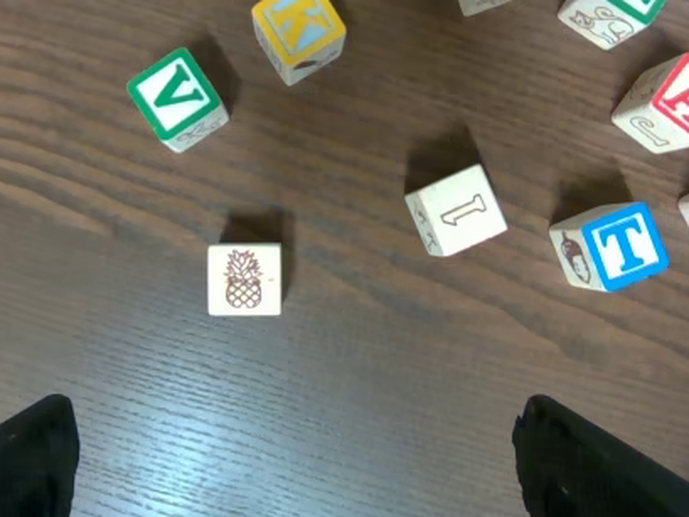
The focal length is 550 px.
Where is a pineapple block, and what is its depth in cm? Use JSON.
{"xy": [245, 263], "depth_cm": 22.8}
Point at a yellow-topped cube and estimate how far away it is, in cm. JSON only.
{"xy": [300, 31], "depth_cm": 22.8}
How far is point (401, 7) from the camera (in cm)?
26.0
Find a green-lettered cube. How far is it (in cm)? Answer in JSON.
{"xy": [174, 93], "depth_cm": 22.8}
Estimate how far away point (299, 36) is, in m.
0.228
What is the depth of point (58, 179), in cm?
25.9
